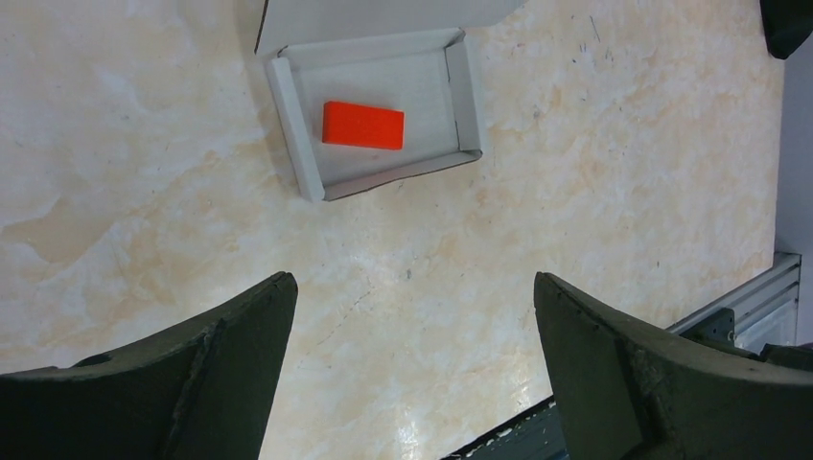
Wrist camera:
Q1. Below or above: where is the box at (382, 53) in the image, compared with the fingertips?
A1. above

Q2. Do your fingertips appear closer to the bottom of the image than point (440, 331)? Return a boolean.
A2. false

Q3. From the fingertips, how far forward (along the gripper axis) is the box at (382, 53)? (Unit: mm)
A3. 177 millimeters

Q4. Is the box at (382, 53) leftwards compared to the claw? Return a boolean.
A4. true

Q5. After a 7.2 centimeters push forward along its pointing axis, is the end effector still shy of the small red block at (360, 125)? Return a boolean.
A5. true

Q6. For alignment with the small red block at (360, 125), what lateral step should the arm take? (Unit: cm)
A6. left by 3.3 centimeters

